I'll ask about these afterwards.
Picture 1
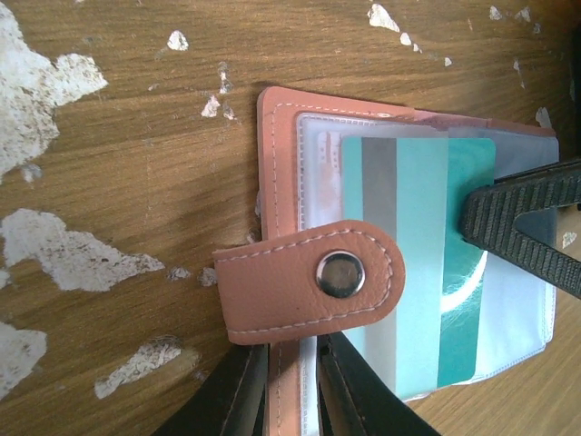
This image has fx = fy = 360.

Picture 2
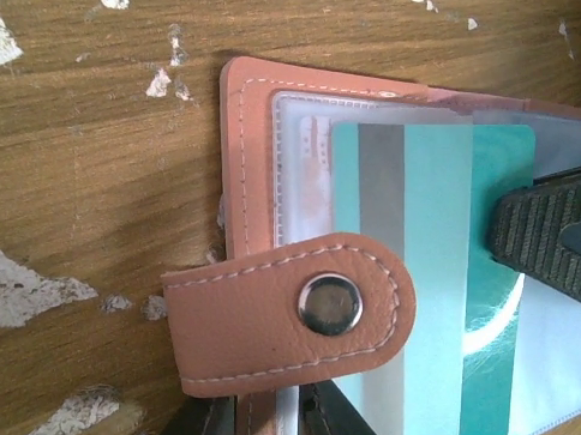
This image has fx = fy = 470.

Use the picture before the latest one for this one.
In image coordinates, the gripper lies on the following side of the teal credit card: left.
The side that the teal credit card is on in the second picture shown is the right.
